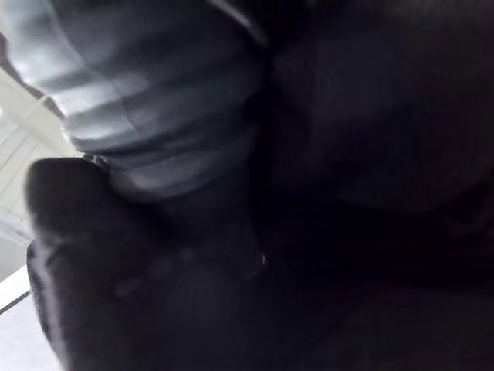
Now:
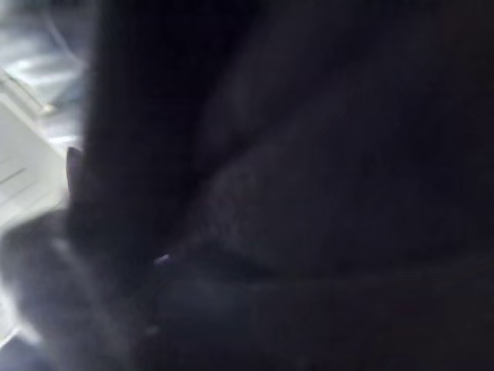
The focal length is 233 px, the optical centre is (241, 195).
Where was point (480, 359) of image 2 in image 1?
on the gripper
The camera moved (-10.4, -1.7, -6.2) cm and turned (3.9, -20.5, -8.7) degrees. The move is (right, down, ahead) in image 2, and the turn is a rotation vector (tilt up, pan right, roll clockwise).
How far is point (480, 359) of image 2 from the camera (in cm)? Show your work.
Same point in image 1: it moves with the camera, so can't triangulate
Estimated depth ≈ 4.2 cm
